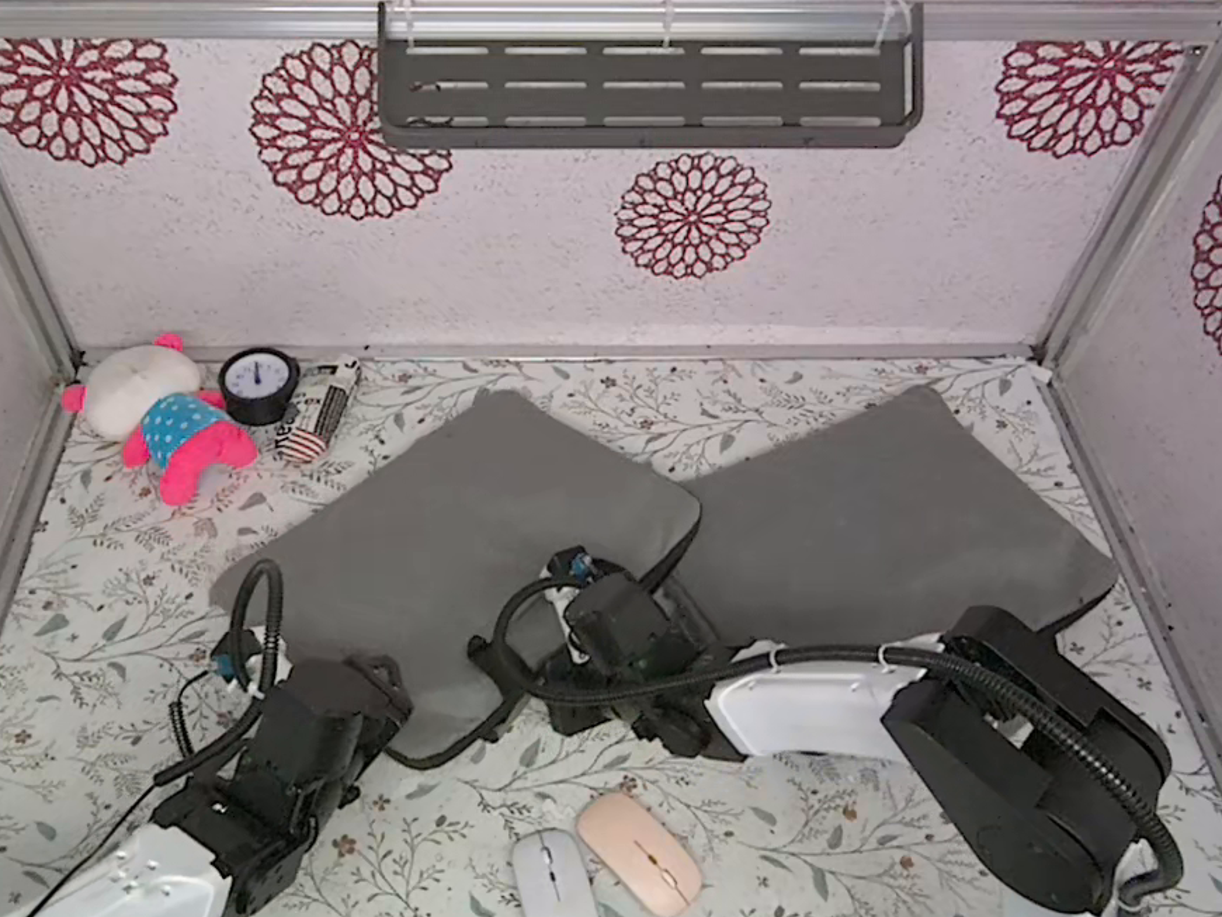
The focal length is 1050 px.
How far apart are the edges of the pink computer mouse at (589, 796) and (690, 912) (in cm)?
12.1
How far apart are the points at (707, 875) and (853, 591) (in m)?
0.305
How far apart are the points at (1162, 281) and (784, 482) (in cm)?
44.7
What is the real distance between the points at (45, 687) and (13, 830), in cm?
13.8
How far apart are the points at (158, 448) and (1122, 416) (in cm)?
105.9
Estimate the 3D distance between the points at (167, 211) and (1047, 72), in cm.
90.1
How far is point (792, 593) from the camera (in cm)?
99.3
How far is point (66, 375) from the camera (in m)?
1.261
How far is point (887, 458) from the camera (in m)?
1.121
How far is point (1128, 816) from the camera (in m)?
0.452
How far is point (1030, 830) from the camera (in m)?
0.497
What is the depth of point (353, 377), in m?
1.180
